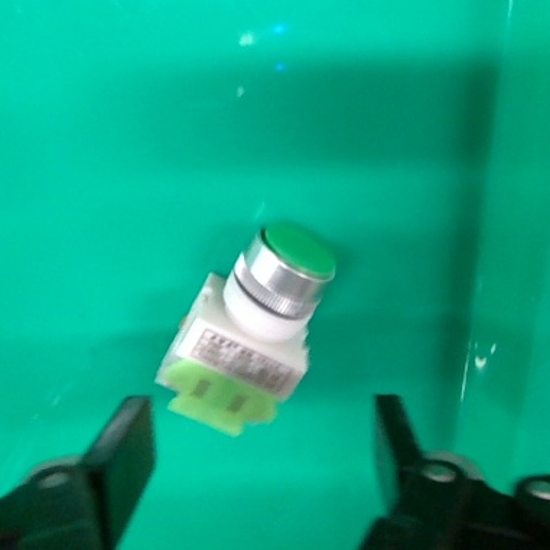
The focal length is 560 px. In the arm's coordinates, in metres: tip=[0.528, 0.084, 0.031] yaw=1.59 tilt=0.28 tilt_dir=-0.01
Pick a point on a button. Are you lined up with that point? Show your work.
Button: pixel (250, 329)
Spot straight below the gripper: (265, 425)
Gap right in the image ≈ -0.003 m
Gap up in the image ≈ 0.032 m
Image right, in the arm's axes = (cos(yaw), sin(yaw)) = (cos(1.59), sin(1.59)) = (-0.019, 1.000)
Image up, in the arm's axes = (-sin(yaw), cos(yaw)) = (-1.000, -0.019)
Move = gap right * image right + gap up * image up = -0.003 * (-0.019, 1.000) + 0.032 * (-1.000, -0.019) = (-0.032, -0.004) m
Goal = tip + move = (0.528, 0.084) + (-0.032, -0.004) = (0.496, 0.080) m
Distance to move = sqrt((-0.032)^2 + (-0.004)^2) = 0.032 m
Lined up (within 0.02 m)? 0.032 >= 0.02, so no
